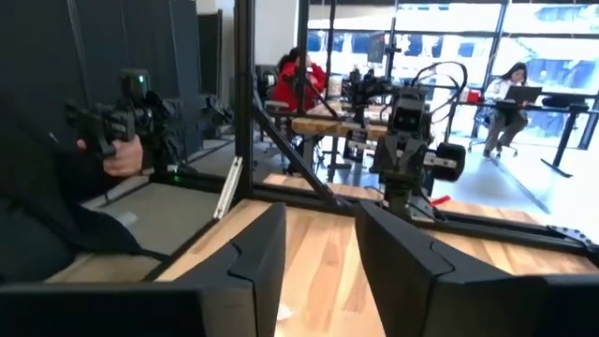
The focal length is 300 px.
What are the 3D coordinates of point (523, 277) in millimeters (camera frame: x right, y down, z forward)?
(29, 14, 39)

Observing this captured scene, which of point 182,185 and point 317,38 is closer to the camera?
point 182,185

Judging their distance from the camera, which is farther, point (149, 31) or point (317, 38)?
point (317, 38)

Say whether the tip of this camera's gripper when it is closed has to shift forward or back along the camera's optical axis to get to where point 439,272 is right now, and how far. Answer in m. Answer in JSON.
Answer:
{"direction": "back", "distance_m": 0.050}

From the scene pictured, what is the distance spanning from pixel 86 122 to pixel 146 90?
0.157 metres

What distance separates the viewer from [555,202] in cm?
269.9

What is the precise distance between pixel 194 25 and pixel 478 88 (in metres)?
3.438

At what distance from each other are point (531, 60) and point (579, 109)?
2.548ft

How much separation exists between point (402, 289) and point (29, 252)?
78.7 cm

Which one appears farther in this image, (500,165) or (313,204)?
(500,165)

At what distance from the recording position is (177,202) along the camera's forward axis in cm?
73.1

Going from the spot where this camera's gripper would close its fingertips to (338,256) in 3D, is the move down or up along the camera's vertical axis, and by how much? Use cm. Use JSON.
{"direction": "down", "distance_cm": 14.6}

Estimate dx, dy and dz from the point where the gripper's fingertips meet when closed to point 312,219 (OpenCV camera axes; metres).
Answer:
(0.021, 0.099, 0.563)

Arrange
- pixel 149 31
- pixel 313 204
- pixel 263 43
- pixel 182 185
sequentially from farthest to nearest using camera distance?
pixel 263 43
pixel 149 31
pixel 182 185
pixel 313 204

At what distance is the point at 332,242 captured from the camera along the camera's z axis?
59.3 cm

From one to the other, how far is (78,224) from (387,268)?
0.848 m

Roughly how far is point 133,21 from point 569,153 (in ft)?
16.740

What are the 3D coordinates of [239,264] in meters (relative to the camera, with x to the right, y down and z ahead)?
(-0.012, 0.020, 0.063)

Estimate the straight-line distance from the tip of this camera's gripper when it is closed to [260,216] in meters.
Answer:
0.029

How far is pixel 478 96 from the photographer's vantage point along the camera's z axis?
11.978 ft

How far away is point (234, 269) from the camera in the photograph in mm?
61

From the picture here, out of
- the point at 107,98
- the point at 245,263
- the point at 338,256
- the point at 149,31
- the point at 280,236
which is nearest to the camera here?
the point at 245,263

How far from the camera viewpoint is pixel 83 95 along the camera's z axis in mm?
2189

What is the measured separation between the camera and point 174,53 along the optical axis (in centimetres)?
302.0

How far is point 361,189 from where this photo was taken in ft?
2.654

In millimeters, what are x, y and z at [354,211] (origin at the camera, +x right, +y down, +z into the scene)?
(127, 101, 685)

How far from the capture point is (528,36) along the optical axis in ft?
11.890
